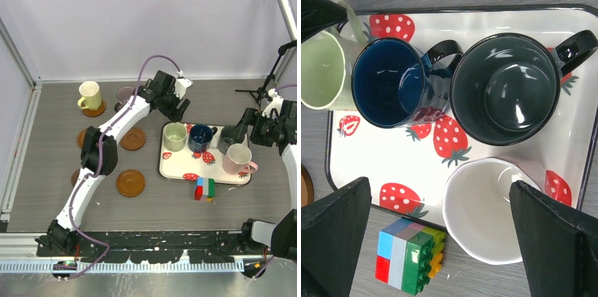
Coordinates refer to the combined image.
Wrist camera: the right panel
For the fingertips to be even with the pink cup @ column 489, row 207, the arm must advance 42 millimeters.
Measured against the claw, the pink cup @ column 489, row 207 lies right.
